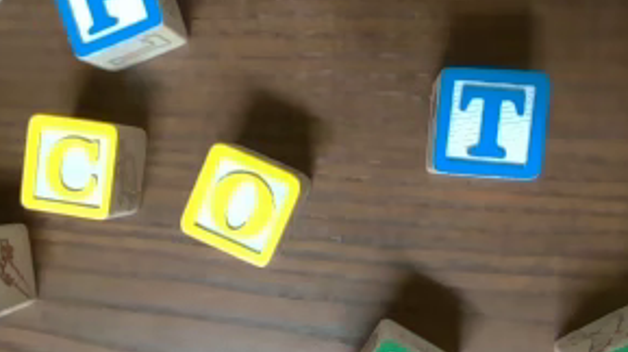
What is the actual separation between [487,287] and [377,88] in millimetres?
76

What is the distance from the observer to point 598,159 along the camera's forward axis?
0.233 m

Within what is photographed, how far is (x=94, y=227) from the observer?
0.813ft

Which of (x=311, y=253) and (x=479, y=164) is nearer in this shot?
(x=479, y=164)

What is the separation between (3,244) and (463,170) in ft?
0.499

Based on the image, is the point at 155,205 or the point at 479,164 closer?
the point at 479,164

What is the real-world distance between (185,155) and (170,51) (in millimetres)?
36

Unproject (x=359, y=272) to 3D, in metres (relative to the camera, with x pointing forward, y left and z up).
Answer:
(0.240, -0.015, -0.033)

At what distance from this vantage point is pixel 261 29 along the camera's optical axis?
242 millimetres

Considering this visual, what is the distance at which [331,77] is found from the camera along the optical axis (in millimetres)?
240

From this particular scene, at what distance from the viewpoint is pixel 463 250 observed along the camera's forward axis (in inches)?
9.31

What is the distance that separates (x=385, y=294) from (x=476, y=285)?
0.030 metres

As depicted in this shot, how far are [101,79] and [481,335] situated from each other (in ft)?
0.517

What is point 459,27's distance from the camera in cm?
23.7

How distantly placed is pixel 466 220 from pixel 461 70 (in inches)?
2.12

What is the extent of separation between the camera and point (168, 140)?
9.66 inches

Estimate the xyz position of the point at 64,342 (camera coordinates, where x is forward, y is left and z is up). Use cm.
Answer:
(24.9, 9.2, -6.1)

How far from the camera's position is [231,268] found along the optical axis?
9.58 inches

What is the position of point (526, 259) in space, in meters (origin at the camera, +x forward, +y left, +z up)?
(0.235, -0.069, -0.028)

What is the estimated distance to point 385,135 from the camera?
0.239 meters
